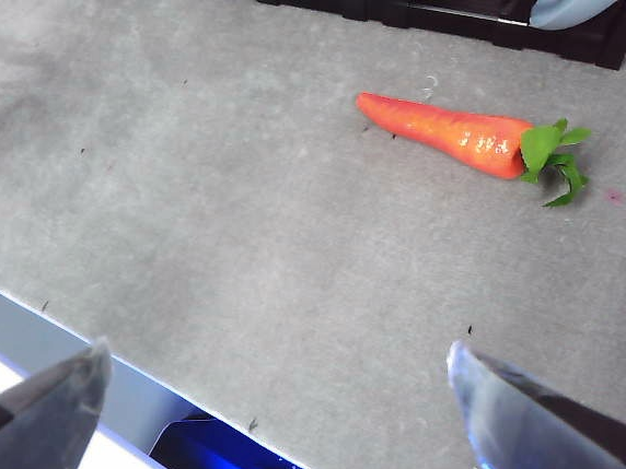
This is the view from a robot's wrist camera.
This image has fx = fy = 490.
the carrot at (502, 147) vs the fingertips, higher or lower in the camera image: higher
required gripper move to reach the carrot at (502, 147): right: 146 mm; up: 24 mm; forward: 220 mm
